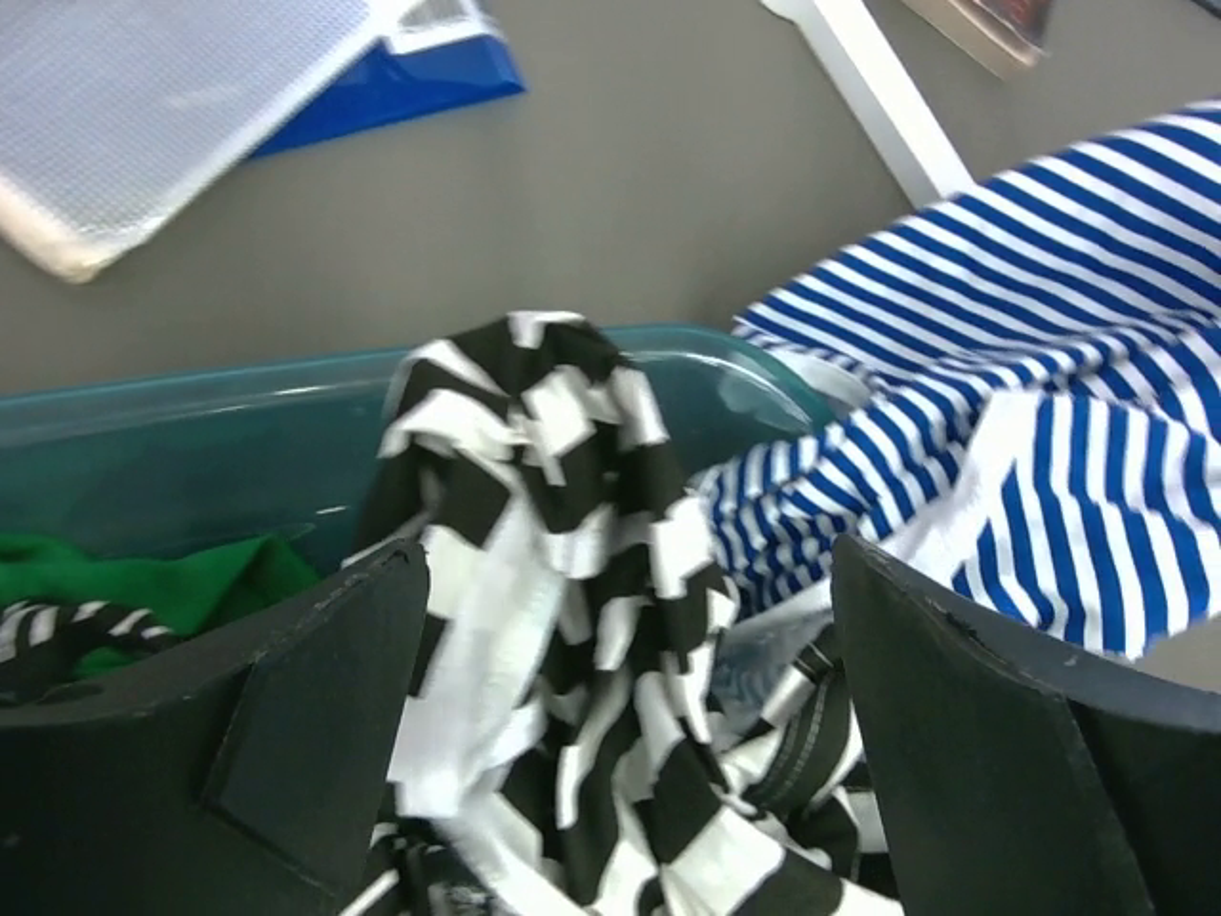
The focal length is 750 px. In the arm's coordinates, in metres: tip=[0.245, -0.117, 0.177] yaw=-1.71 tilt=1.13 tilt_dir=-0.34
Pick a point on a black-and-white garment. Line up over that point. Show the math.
Black-and-white garment: at (535, 478)
Going straight down, the gripper lands at: (549, 572)
Error right in the picture ≈ -0.006 m
Error up in the picture ≈ 0.024 m
Picture right, in the arm's axes = (cos(yaw), sin(yaw)) = (cos(-1.71), sin(-1.71)) = (-0.139, -0.990)
Picture up, in the arm's axes = (-sin(yaw), cos(yaw)) = (0.990, -0.139)
Move = error right × picture right + error up × picture up = -0.006 × (-0.139, -0.990) + 0.024 × (0.990, -0.139) = (0.025, 0.003) m
New position = tip + move = (0.245, -0.117) + (0.025, 0.003) = (0.270, -0.114) m
Length of the move = √(0.025² + 0.003²) = 0.025 m
Already lined up (within 0.02 m)? 0.025 ≥ 0.02, so no
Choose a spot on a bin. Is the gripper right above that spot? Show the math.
Bin: at (174, 411)
Going straight down, the gripper lands at: (549, 572)
Error right in the picture ≈ -0.097 m
Error up in the picture ≈ 0.041 m
Picture right, in the arm's axes = (cos(yaw), sin(yaw)) = (cos(-1.71), sin(-1.71)) = (-0.139, -0.990)
Picture up, in the arm's axes = (-sin(yaw), cos(yaw)) = (0.990, -0.139)
Move = error right × picture right + error up × picture up = -0.097 × (-0.139, -0.990) + 0.041 × (0.990, -0.139) = (0.054, 0.090) m
New position = tip + move = (0.245, -0.117) + (0.054, 0.090) = (0.299, -0.027) m
Length of the move = √(0.054² + 0.090²) = 0.105 m
Lined up (within 0.02 m)? 0.105 ≥ 0.02, so no
